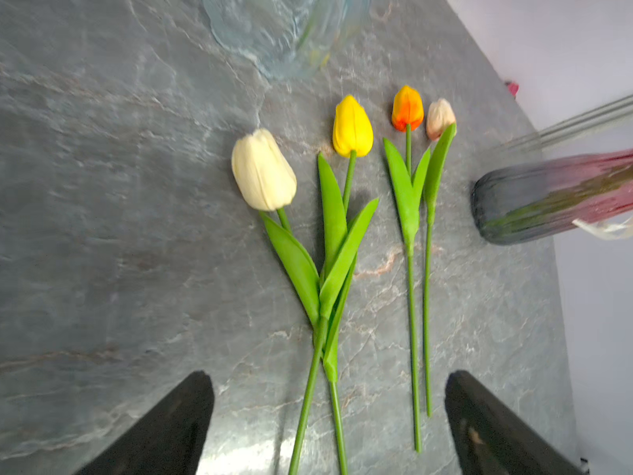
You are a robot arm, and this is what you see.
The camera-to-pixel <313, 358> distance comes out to 0.18 m.
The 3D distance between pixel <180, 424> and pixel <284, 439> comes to 0.11 m.
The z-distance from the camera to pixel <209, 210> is 0.16 m.
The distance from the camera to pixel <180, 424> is 0.09 m.
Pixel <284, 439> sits 0.17 m from the camera.
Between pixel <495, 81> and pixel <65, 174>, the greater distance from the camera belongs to pixel <495, 81>.
